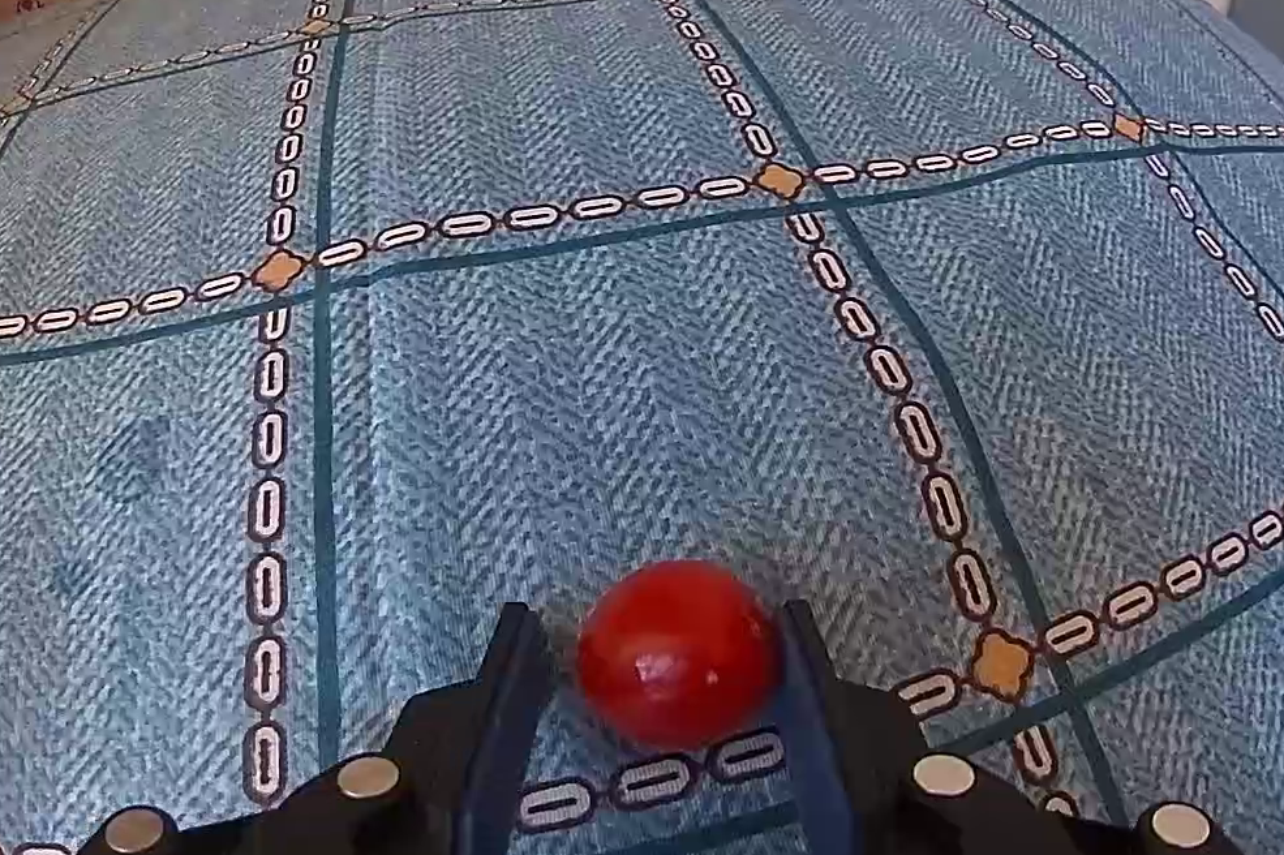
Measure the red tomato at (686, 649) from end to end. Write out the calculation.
True size ≈ 2.8 cm
Edges: (593, 707), (759, 606)
Apparent size = √((759 − 593)² + (707 − 606)²) = 194 px
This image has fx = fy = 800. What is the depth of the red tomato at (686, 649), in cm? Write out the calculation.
Depth = focal length × true size / apparent size = 800 × 2.8 / 194 = 11.5 cm
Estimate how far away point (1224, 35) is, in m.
0.288
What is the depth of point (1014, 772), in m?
0.116
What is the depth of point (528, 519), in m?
0.141
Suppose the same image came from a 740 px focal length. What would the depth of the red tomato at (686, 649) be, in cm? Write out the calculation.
Depth = focal length × true size / apparent size = 740 × 2.8 / 194 = 10.7 cm
